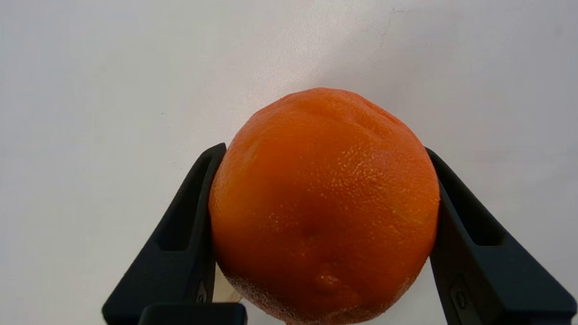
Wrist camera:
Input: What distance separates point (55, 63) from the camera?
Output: 152 millimeters
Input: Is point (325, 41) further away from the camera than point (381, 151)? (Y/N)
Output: Y
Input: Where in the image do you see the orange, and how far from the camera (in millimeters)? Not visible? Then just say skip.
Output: (324, 206), 71 millimeters
